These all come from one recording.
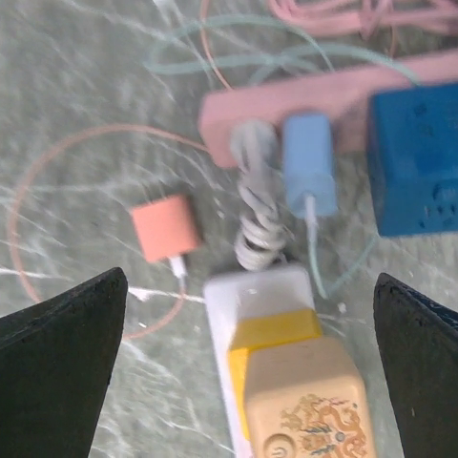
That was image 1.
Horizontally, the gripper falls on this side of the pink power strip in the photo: left
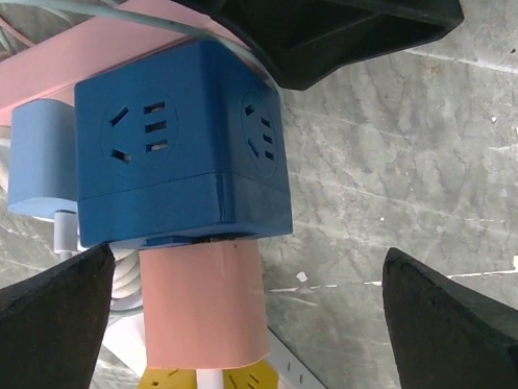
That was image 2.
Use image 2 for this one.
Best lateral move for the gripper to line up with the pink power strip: left.
